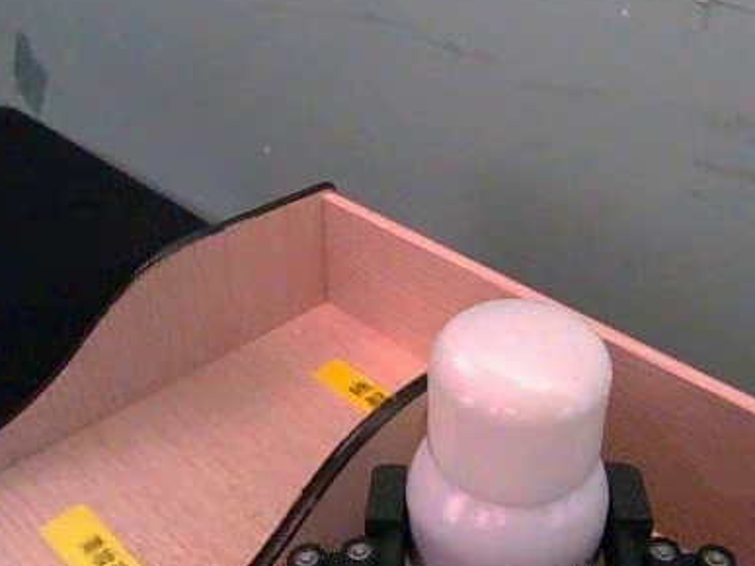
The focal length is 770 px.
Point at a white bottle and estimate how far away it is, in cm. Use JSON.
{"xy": [506, 500], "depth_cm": 13.9}
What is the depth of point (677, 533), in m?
0.254
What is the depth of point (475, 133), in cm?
37.5
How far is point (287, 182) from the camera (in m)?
0.493
